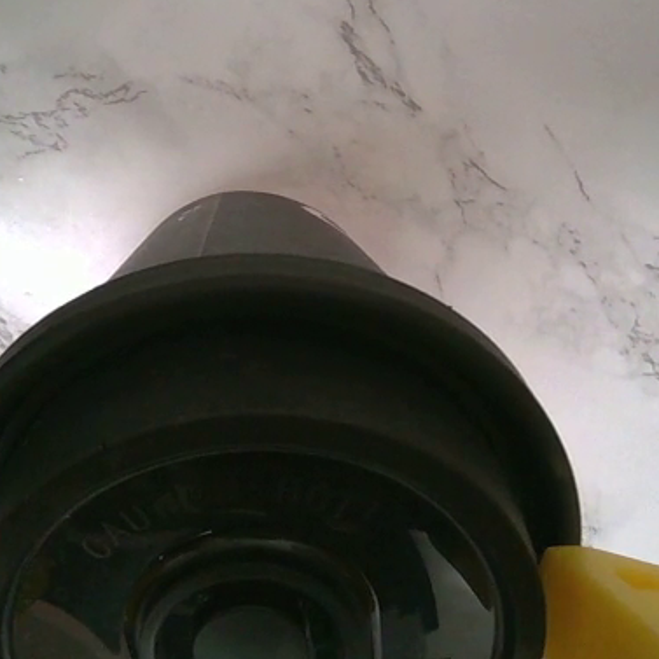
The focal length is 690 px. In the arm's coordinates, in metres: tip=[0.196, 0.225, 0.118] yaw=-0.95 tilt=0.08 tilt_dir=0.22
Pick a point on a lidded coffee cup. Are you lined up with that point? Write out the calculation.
Lidded coffee cup: at (254, 464)
Where the gripper would land: (257, 577)
Offset right in the image ≈ -0.001 m
Offset up in the image ≈ 0.026 m
Image right, in the arm's axes = (cos(yaw), sin(yaw)) = (cos(-0.95), sin(-0.95)) = (0.582, -0.813)
Image up, in the arm's axes = (-sin(yaw), cos(yaw)) = (0.813, 0.582)
Move = offset right × image right + offset up × image up = -0.001 × (0.582, -0.813) + 0.026 × (0.813, 0.582) = (0.021, 0.016) m
New position = tip + move = (0.196, 0.225) + (0.021, 0.016) = (0.217, 0.241) m
Distance to move = √(0.021² + 0.016²) = 0.026 m
Lined up (within 0.02 m)? 0.026 ≥ 0.02, so no
